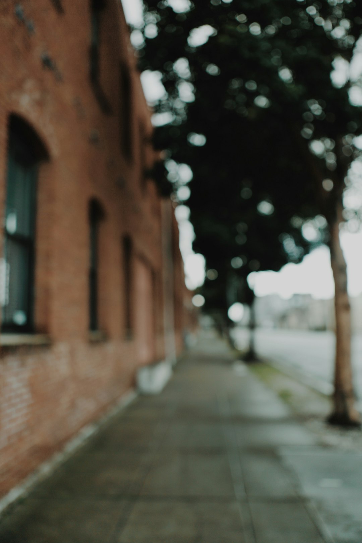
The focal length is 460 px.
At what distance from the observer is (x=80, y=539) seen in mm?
3291

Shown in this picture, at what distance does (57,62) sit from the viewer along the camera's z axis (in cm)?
553

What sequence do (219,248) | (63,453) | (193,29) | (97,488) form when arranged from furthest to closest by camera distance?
(219,248) > (193,29) > (63,453) > (97,488)

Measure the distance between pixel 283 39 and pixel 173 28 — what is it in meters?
1.67

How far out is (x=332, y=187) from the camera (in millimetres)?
7578

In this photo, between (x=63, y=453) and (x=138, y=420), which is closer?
(x=63, y=453)

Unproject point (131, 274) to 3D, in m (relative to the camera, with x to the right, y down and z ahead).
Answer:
(-1.13, 0.07, 10.59)

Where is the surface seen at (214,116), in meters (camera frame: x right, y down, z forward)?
(0.53, -2.46, 7.30)

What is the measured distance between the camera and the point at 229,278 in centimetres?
2923

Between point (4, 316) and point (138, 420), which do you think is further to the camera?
point (138, 420)

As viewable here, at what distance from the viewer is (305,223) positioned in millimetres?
11773

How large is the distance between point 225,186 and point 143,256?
4049mm

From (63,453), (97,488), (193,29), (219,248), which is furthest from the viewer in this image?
(219,248)

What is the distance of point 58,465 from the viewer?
16.4 ft

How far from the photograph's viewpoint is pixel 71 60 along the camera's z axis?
6141 mm

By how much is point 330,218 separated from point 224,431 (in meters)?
3.65

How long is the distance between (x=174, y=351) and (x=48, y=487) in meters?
17.1

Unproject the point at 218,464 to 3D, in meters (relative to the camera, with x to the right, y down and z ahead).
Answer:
(0.41, 2.12, 5.07)

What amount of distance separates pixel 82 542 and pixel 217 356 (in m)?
21.5

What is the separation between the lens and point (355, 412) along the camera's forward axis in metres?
6.84

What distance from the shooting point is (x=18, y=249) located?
491 cm

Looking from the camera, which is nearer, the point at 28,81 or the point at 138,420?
the point at 28,81

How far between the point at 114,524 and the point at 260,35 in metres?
5.63
